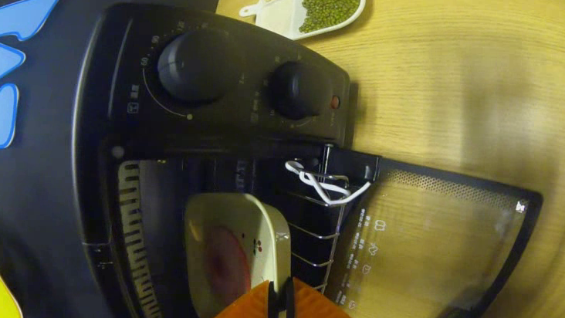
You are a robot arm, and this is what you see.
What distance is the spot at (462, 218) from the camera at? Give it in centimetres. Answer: I'd say 13.8 centimetres.
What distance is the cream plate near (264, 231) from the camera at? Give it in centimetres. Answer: I'd say 14.1 centimetres.
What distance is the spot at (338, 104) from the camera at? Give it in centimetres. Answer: I'd say 17.8 centimetres.
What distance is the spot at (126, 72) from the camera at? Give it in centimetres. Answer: I'd say 7.8 centimetres.
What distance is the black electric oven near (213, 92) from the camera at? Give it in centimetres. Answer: I'd say 9.6 centimetres.
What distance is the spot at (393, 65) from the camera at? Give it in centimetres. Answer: I'd say 17.5 centimetres.
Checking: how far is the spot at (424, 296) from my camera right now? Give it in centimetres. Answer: I'd say 15.0 centimetres.
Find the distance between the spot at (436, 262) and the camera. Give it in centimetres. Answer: I'd say 14.8 centimetres.
